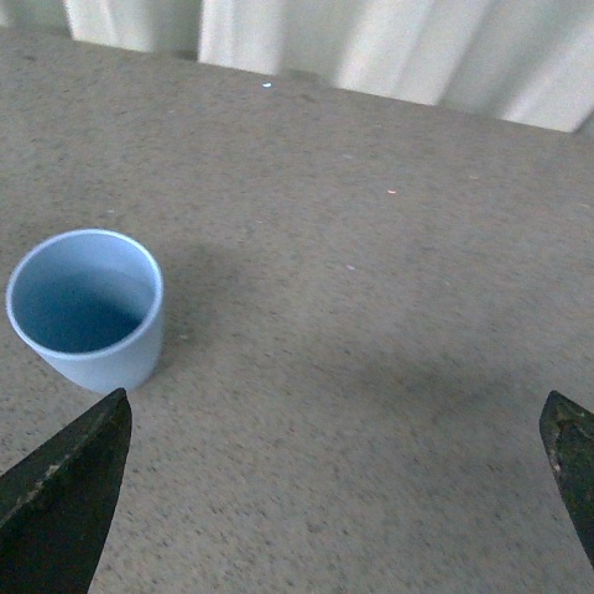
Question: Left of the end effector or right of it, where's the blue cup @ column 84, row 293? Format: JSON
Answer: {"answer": "left"}

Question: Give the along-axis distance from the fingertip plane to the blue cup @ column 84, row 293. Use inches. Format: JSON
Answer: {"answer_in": 7.5}

